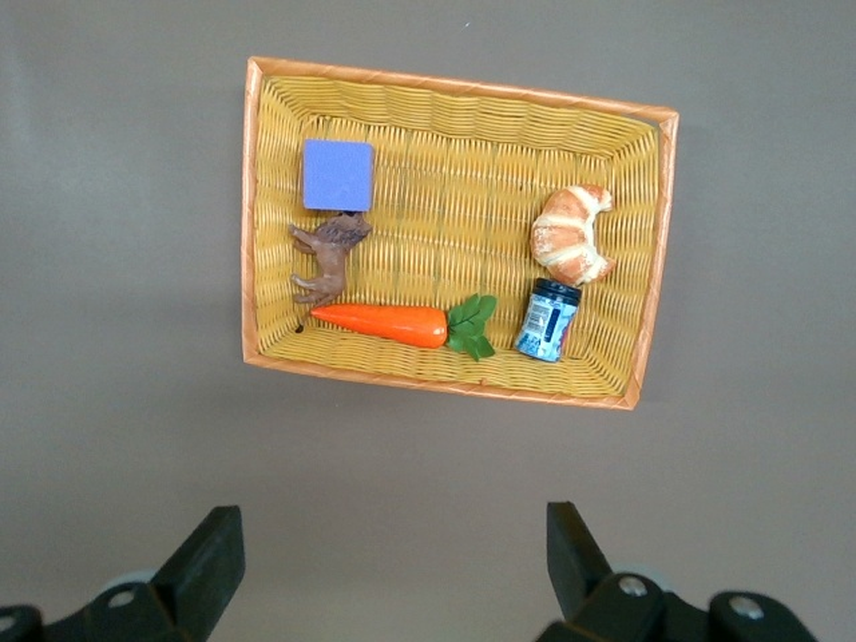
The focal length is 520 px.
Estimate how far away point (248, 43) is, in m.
0.516
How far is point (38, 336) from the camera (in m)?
0.558
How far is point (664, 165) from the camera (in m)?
0.473
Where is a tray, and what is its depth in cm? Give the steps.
Pixel: (471, 154)
Opposite edges: (243, 211), (664, 260)
Size in pixels = √((664 − 243)² + (260 − 211)²) = 424 px
Real size ≈ 39.3 cm
Distance = focal length × real size / size in pixels = 520 × 39.3 / 424 = 48.2 cm
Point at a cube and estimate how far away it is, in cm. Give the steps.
Pixel: (337, 166)
Opposite edges: (336, 209), (338, 141)
Size in pixels = √((338 − 336)² + (209 − 141)²) = 68 px
Real size ≈ 6.0 cm
Distance = focal length × real size / size in pixels = 520 × 6.0 / 68 = 45.9 cm
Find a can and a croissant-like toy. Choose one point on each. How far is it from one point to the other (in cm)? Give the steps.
Can: at (554, 301), depth ≈ 50.7 cm
Croissant-like toy: at (563, 230), depth ≈ 49.5 cm
Difference across the image ≈ 6.8 cm
Depth difference = 50.7 − 49.5 = 1.2 cm
Straight-line distance = √(difference across the image² + depth difference²) = √(6.8² + 1.2²) = 6.9 cm
